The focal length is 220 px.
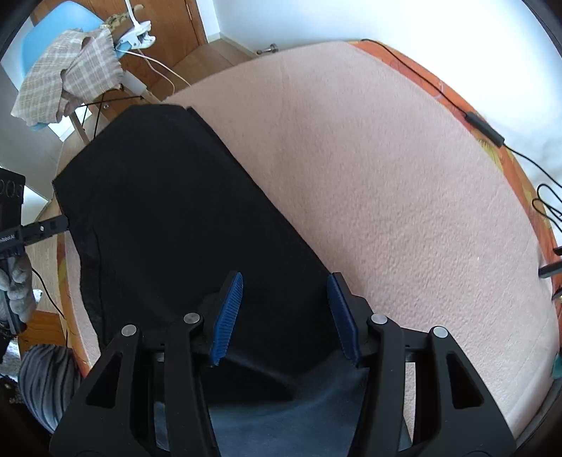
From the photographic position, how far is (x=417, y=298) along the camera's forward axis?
0.448 feet

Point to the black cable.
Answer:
(486,133)

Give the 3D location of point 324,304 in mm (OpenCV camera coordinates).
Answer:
(28, 50, 134)

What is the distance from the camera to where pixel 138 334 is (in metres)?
0.065

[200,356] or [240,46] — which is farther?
[240,46]

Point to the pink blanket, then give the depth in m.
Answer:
(404, 197), 0.164 m

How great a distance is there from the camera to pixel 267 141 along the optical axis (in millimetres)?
193

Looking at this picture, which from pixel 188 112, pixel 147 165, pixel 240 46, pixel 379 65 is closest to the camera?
pixel 147 165

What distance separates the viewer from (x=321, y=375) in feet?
0.381

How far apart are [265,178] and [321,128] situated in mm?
78

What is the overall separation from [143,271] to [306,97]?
236mm

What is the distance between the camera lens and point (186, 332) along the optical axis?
0.070 meters

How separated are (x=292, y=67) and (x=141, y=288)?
1.020ft

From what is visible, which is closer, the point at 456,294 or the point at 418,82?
the point at 456,294

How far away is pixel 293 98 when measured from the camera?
0.214 metres

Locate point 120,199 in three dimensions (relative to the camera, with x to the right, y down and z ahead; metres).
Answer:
(-0.156, -0.027, 0.169)

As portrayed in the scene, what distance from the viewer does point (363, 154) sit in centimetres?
18.1

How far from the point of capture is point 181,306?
0.138 metres

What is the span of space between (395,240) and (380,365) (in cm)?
11.9
